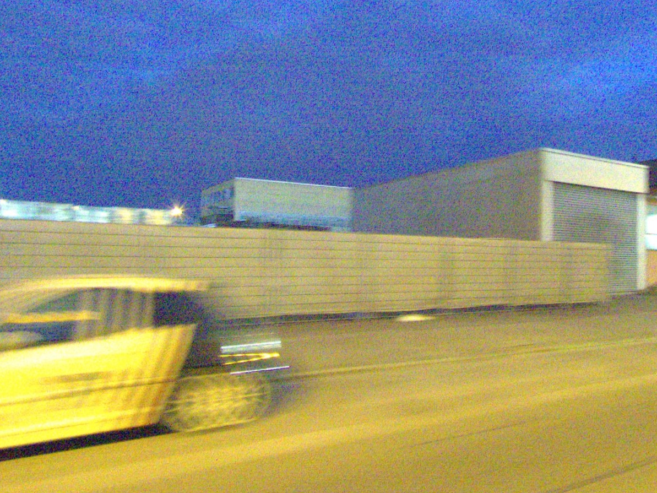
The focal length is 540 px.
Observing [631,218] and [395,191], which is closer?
[631,218]

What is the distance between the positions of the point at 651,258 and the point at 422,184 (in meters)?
11.2

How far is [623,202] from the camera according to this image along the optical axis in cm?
2328

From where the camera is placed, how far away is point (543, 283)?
16.4 m

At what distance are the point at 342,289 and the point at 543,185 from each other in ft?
37.9

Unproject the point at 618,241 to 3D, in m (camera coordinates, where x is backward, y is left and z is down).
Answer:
(-22.92, -12.63, -0.21)

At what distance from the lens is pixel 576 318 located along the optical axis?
14116 millimetres

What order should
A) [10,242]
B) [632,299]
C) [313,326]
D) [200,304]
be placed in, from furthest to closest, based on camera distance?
[632,299], [313,326], [10,242], [200,304]

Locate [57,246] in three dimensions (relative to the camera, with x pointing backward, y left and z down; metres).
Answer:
(-10.18, 4.91, 0.00)

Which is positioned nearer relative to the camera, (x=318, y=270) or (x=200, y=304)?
(x=200, y=304)

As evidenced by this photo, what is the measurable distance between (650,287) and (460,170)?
396 inches

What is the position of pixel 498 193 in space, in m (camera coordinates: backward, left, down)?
(-22.71, -7.27, -2.18)

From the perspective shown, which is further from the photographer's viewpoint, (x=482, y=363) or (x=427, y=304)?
(x=427, y=304)

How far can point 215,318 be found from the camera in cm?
504

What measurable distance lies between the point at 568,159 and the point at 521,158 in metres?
1.80

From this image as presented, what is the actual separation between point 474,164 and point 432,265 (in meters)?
11.1

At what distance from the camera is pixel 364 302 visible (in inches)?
525

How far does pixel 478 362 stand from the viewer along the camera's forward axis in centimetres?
872

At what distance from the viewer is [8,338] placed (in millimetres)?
4300

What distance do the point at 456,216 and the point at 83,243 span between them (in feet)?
59.4

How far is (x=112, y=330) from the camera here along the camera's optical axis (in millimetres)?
4644

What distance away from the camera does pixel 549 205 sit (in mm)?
20902

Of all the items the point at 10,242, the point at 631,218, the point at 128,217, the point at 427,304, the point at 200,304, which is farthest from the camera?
the point at 128,217
